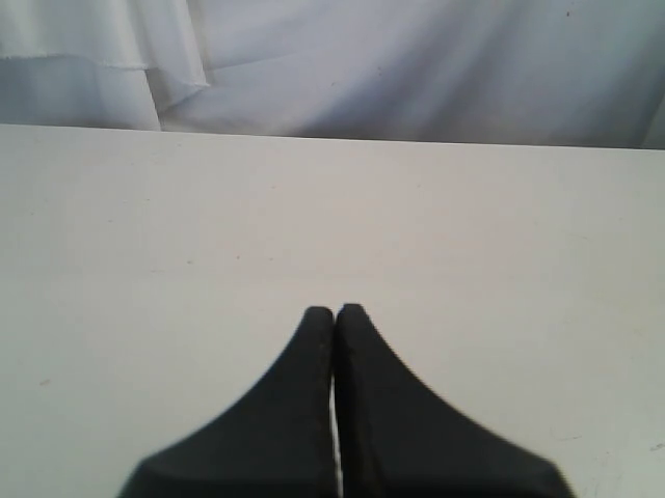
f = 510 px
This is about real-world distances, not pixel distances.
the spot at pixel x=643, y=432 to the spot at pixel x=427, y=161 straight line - 14.9 inches.
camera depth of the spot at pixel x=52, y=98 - 31.2 inches.
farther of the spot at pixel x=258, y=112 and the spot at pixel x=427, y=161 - The spot at pixel x=258, y=112.
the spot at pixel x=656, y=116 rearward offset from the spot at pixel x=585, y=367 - 16.7 inches.
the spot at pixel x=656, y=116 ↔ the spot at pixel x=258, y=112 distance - 23.9 inches.
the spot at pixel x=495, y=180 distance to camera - 22.9 inches.
